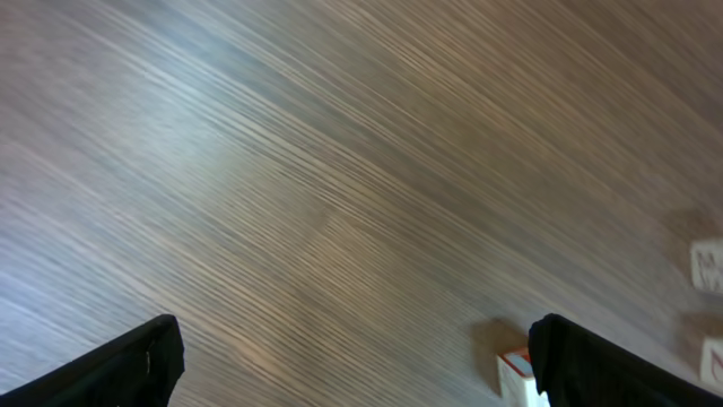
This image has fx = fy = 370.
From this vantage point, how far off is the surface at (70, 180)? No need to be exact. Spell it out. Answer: one hundred eighty-five millimetres
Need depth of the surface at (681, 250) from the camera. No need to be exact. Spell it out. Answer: two hundred forty-one millimetres
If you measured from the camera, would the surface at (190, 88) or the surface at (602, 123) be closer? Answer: the surface at (190, 88)
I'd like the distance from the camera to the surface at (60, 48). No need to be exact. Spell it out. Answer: one hundred eighty-three millimetres
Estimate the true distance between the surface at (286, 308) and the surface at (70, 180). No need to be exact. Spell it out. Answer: one hundred twenty-nine millimetres
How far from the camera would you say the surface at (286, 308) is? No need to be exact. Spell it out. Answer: two hundred four millimetres
